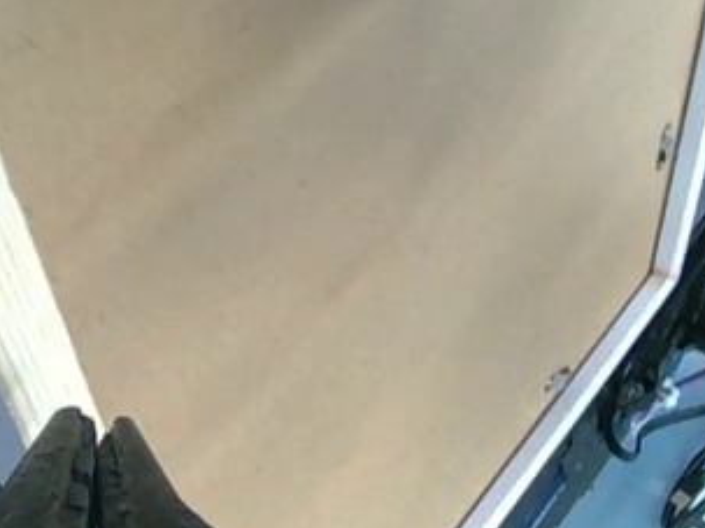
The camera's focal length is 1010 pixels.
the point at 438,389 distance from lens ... 13.5 inches
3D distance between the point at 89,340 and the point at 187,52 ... 2.2 inches
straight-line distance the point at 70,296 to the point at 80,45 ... 1.8 inches
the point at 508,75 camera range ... 11.6 inches
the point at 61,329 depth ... 6.1 inches
